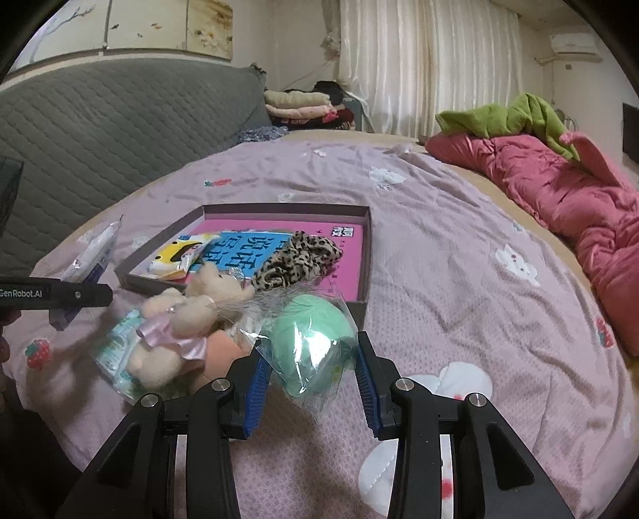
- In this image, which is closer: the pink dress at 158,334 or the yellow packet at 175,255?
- I'd say the pink dress.
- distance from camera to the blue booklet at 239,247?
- It's roughly 32.3 cm from the lens.
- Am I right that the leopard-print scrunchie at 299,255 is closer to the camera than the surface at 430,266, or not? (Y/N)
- Y.
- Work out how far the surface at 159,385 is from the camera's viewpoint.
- The depth is 10.0 cm.
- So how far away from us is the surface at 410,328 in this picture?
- 20.3 cm from the camera.
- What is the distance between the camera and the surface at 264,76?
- Its depth is about 143.5 cm.
